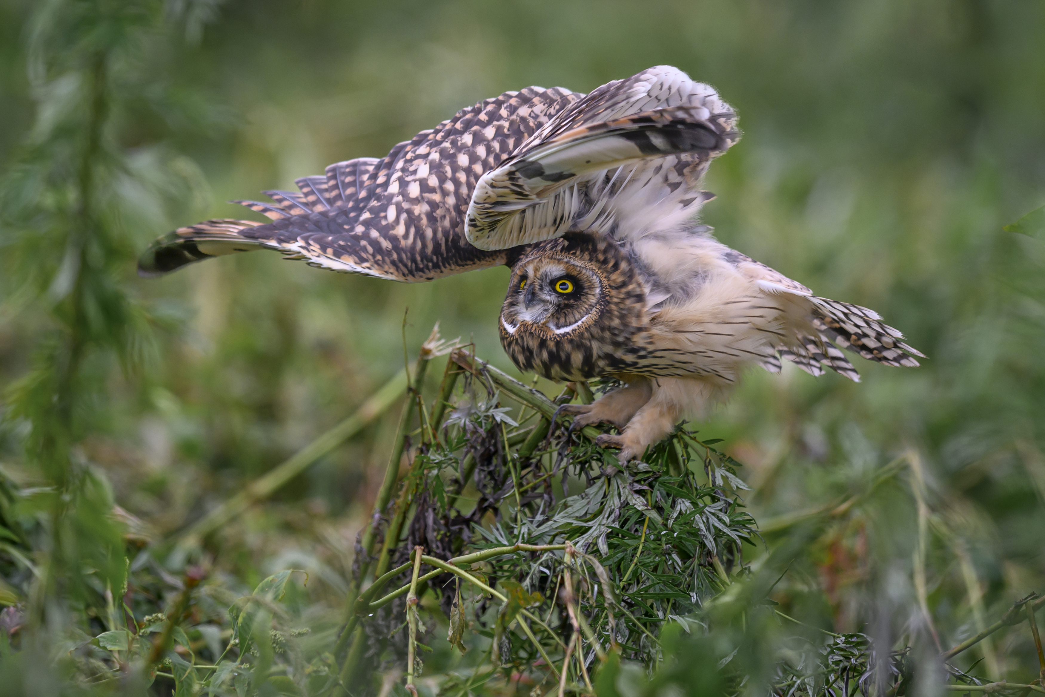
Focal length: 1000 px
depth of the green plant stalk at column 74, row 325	23 inches
